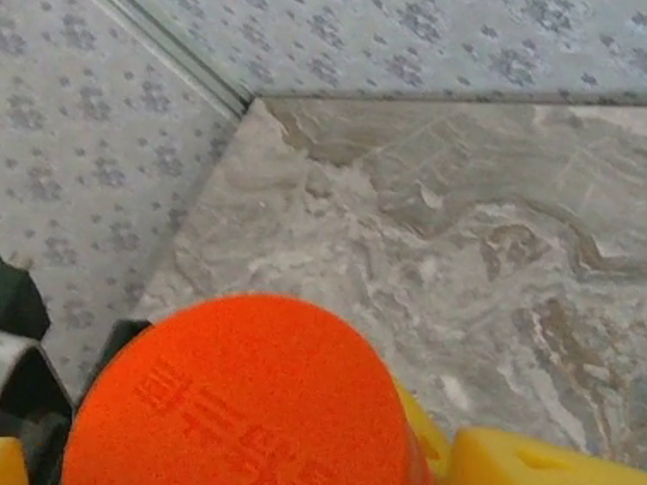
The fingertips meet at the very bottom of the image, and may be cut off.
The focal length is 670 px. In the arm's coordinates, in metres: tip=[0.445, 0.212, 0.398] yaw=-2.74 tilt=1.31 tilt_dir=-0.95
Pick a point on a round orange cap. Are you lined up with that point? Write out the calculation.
Round orange cap: pixel (245, 470)
Spot straight below the gripper: (237, 466)
Gap right in the picture ≈ 0.004 m
Gap up in the picture ≈ -0.003 m
Picture right, in the arm's axes = (cos(yaw), sin(yaw)) = (cos(-2.74), sin(-2.74)) = (-0.920, -0.391)
Picture up, in the arm's axes = (-sin(yaw), cos(yaw)) = (0.391, -0.920)
Move = gap right · picture right + gap up · picture up = 0.004 · (-0.920, -0.391) + (-0.003) · (0.391, -0.920) = (-0.005, 0.001) m
Target = tip + move = (0.445, 0.212) + (-0.005, 0.001) = (0.440, 0.213) m
Distance to move = √((-0.005)² + 0.001²) = 0.005 m
Lined up (within 0.02 m)? 0.005 < 0.02, so yes
